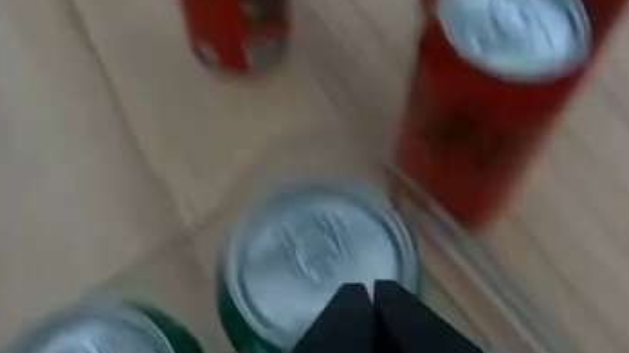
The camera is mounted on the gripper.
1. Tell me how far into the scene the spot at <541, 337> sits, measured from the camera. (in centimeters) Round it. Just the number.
29
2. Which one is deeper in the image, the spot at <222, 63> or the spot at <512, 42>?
spot at <222, 63>
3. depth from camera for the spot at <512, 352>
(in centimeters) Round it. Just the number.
28
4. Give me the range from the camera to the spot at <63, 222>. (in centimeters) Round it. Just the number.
32
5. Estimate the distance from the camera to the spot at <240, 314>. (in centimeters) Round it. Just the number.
17
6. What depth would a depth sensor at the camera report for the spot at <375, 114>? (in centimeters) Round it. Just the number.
35
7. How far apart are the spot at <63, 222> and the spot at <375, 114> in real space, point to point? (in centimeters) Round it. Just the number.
19
